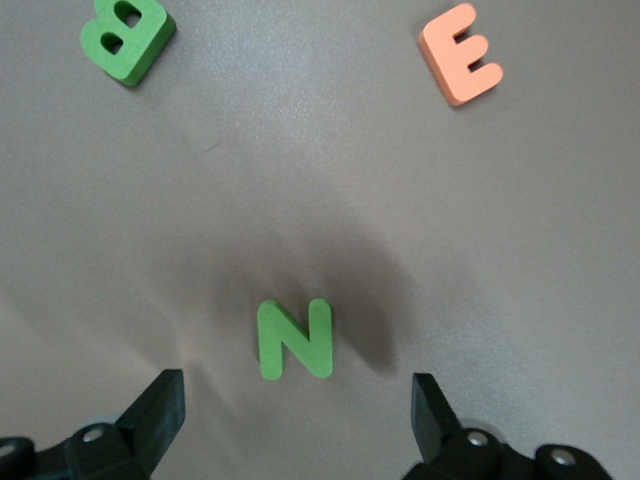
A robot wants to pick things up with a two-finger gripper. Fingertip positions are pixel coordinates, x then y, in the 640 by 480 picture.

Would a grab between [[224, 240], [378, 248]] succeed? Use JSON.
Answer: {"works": false, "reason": "misses"}

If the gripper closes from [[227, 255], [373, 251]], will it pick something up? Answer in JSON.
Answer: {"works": false, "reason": "misses"}

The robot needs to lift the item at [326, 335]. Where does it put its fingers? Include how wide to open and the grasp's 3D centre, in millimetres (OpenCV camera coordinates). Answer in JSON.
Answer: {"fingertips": [[234, 338], [356, 335]], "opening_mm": 51, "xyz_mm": [-11, 38, 161]}

